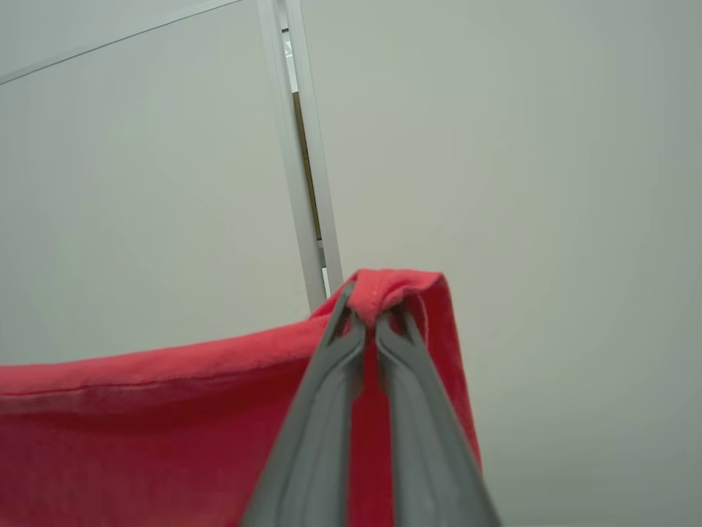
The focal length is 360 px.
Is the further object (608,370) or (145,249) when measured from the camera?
(145,249)

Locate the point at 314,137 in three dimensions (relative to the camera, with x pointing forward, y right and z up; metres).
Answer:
(0.703, -0.071, 0.246)

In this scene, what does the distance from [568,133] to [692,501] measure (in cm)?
72.2

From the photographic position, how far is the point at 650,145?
587 millimetres

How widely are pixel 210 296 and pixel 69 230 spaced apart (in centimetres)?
38.1

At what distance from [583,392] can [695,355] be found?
199 mm

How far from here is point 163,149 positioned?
0.77 metres

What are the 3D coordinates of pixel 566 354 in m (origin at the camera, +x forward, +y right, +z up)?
(0.650, 0.396, -0.167)

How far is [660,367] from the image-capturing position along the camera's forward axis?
0.62m

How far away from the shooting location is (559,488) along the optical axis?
68.1cm

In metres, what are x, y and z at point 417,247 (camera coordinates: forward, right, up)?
(0.688, 0.128, 0.031)

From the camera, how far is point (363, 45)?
0.67m

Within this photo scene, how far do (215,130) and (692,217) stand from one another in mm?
890

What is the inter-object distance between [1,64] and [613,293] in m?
1.39

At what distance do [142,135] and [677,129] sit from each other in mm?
1013

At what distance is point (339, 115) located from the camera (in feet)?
2.26

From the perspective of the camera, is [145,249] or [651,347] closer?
[651,347]

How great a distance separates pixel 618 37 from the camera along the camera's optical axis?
58.1 centimetres

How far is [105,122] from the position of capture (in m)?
0.78

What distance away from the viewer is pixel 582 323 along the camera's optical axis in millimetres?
639

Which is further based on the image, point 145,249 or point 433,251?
point 145,249
